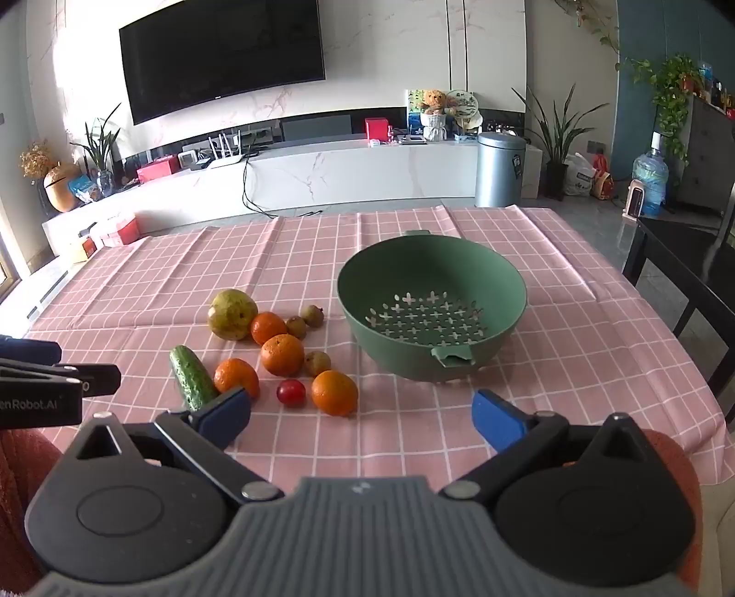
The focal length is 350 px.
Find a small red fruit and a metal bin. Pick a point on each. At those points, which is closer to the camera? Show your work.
Small red fruit: pixel (291, 392), depth ≈ 31.7 cm
Metal bin: pixel (500, 170), depth ≈ 145.3 cm
Depths: 31.7 < 145.3
Closer: small red fruit
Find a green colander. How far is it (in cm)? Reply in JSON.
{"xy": [431, 317], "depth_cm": 41.4}
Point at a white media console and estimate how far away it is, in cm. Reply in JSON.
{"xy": [321, 174], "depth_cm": 169.6}
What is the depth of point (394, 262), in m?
0.410
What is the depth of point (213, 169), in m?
1.630
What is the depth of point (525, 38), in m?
1.367
